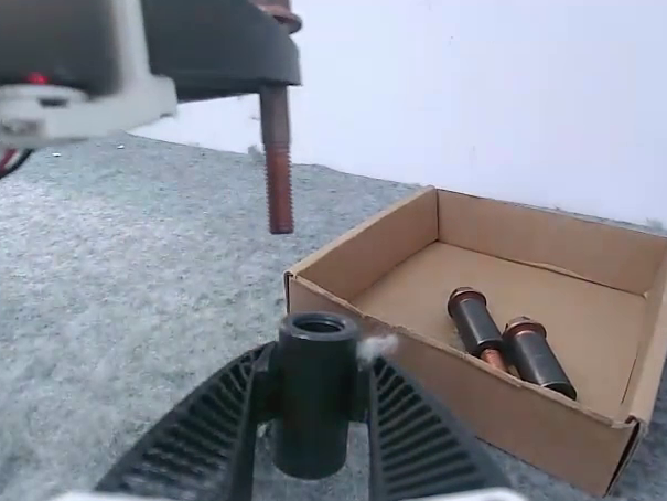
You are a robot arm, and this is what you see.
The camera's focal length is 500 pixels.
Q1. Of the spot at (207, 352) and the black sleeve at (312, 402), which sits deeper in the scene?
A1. The spot at (207, 352) is deeper.

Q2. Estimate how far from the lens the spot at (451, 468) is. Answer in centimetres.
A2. 8.0 cm or so.

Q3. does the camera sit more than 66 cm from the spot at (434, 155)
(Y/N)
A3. N

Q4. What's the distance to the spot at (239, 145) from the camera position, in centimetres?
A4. That's 54.3 cm.

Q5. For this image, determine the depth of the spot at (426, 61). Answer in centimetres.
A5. I'd say 40.8 cm.

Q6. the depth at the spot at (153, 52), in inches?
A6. Around 3.6 in.

